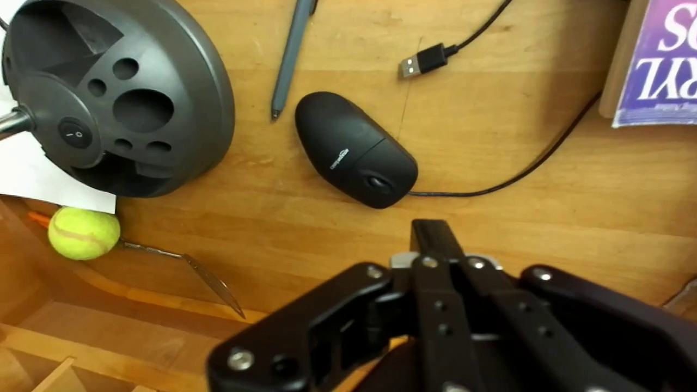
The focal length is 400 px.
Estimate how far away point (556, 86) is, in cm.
25.2
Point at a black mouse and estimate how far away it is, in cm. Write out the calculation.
Location: (348, 146)
Edge pixels: (298, 104), (402, 197)
Size in the image = sqrt((402 - 298)^2 + (197 - 104)^2) = 140 px
Actual size ≈ 10.5 cm
Depth = focal length * actual size / size in the image = 400 * 10.5 / 140 = 30.0 cm
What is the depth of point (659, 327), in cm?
9.5
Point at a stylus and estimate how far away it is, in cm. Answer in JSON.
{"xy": [291, 60], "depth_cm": 28.9}
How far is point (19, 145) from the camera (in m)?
0.41
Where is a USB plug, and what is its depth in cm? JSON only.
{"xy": [425, 61], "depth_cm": 25.9}
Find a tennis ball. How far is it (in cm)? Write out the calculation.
Location: (84, 232)
Edge pixels: (79, 260), (87, 210)
Size in the image = sqrt((87 - 79)^2 + (260 - 210)^2) = 51 px
Actual size ≈ 5.4 cm
Depth = focal length * actual size / size in the image = 400 * 5.4 / 51 = 42.4 cm
